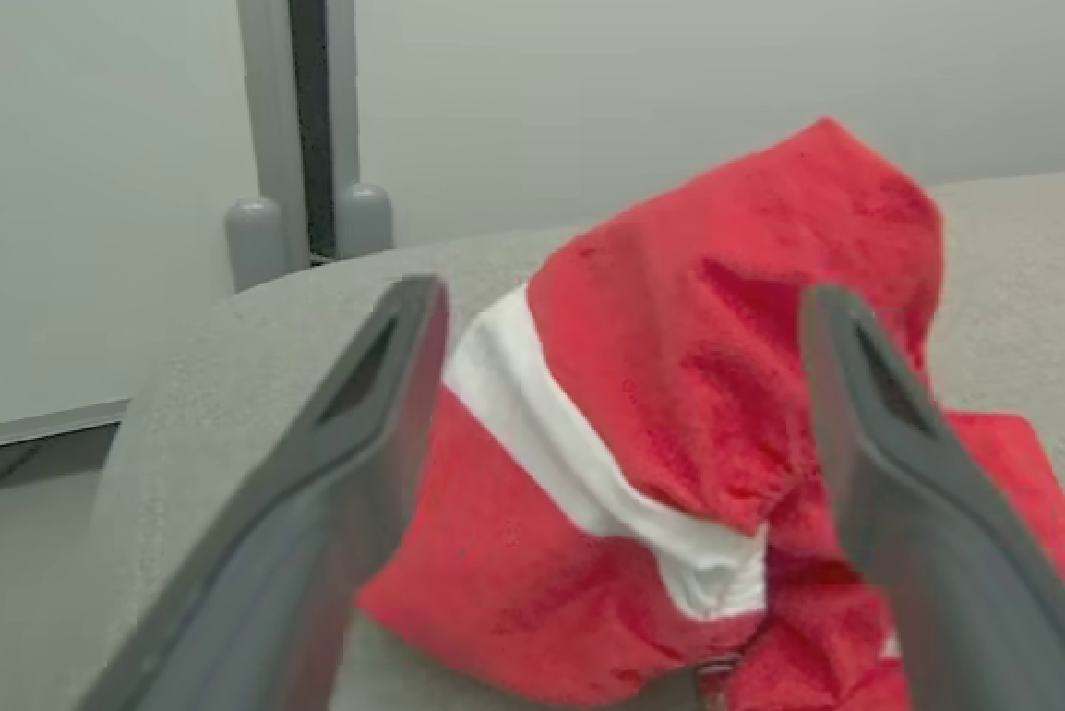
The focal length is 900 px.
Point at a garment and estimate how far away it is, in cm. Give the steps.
Location: (617, 556)
Endpoints: (639, 685), (708, 172)
Apparent span = sqrt((708 - 639)^2 + (685 - 172)^2) = 518 px
True span ≈ 10.9 cm
Distance = focal length * true span / apparent span = 900 * 10.9 / 518 = 18.9 cm
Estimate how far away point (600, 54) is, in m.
0.727
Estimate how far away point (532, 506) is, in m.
0.198
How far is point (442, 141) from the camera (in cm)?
71.3
